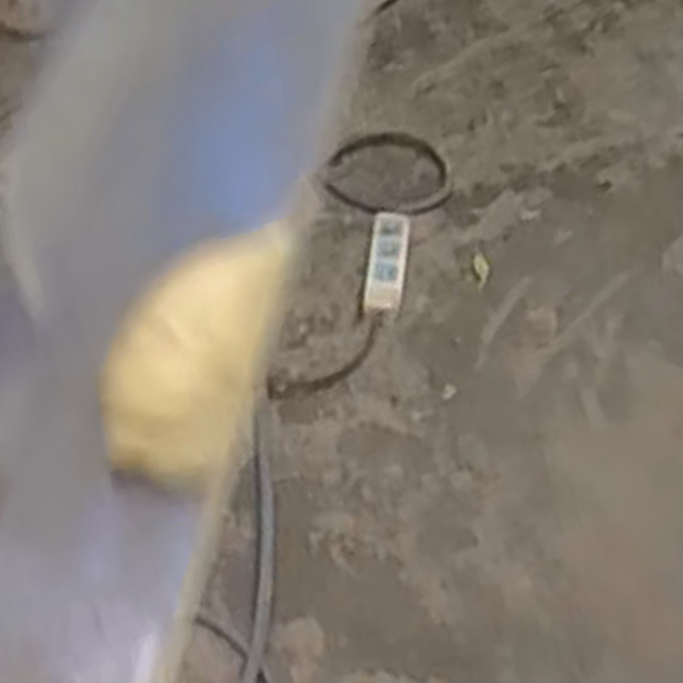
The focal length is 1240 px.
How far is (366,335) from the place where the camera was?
1.738 meters

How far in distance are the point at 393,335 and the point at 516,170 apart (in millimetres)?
382

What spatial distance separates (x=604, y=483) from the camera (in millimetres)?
1616

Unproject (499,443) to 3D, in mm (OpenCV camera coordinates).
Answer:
(206, 135, 1652)

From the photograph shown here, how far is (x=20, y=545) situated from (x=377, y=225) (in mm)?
1526

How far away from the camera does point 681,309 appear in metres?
1.754

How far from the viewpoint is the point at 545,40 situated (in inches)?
82.85

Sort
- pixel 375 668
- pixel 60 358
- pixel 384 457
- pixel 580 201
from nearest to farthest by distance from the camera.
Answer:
1. pixel 60 358
2. pixel 375 668
3. pixel 384 457
4. pixel 580 201

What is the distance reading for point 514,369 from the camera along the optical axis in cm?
171.5

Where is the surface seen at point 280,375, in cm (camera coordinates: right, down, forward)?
(-8.3, 4.7, 169.5)

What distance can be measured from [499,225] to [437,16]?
0.455 metres

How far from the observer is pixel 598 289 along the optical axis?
1777 mm

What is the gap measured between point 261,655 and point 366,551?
194 mm

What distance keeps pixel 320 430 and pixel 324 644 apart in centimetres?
30.0

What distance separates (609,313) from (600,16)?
621 millimetres

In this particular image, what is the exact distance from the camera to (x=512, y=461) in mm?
1640

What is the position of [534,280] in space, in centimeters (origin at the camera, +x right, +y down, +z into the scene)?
(27.2, -8.6, 179.1)

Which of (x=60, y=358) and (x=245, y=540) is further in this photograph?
(x=245, y=540)

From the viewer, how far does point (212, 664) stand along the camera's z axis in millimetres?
1443

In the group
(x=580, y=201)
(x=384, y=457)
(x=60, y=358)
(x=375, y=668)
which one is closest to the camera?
(x=60, y=358)

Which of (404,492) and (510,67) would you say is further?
(510,67)

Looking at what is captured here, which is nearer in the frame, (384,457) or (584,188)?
(384,457)

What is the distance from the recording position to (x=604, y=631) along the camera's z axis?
4.945 ft
